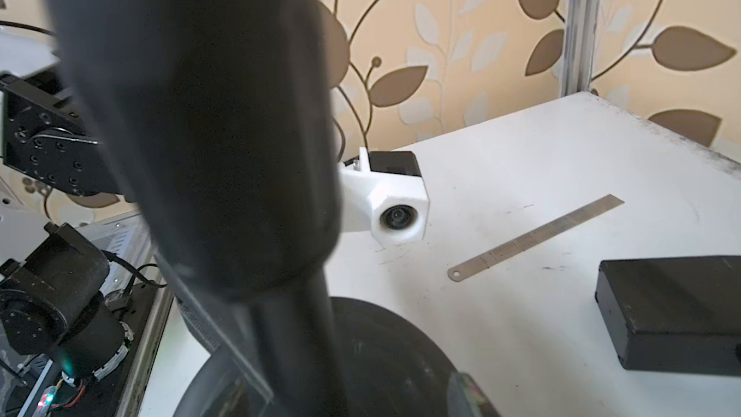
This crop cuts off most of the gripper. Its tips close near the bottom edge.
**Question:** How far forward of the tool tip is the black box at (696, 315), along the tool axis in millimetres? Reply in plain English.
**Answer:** The approach-axis offset between the TCP and the black box is 136mm.

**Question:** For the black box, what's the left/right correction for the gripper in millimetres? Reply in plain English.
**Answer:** Seen from the wrist camera, the black box is offset from the fingertips by 250mm to the right.

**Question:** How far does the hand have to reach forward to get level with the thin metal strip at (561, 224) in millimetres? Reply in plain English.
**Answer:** For the fingertips to be even with the thin metal strip at (561, 224), the arm must advance 293mm.

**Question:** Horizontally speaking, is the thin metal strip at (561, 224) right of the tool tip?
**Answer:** Yep.

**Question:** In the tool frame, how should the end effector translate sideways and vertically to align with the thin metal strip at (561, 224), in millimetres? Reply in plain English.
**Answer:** The sideways and vertical offset from the gripper's axis to the thin metal strip at (561, 224) is 243mm to the right and 130mm down.

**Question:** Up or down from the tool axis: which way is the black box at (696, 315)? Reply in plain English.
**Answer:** For pointing at the black box at (696, 315), the required vertical shift in the end effector's frame is down.

